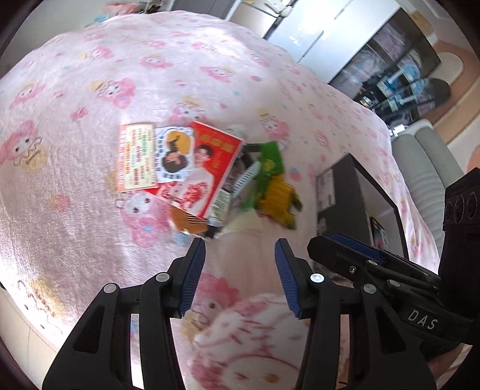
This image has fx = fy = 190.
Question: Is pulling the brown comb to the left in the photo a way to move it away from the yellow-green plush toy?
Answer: yes

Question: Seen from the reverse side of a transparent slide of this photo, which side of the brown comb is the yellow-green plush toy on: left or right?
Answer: left

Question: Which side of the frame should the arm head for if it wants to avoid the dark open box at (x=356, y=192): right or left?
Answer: left

